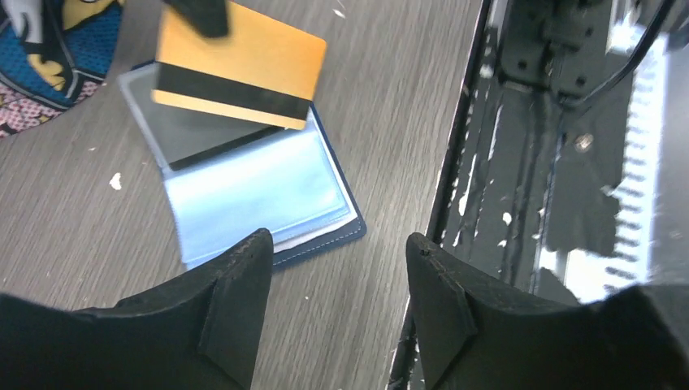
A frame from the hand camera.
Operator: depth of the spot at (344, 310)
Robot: 20.2 centimetres
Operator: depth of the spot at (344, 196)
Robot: 20.7 centimetres
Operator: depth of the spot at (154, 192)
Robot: 21.3 centimetres
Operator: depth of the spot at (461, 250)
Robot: 21.3 centimetres
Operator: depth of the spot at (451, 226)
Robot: 21.6 centimetres
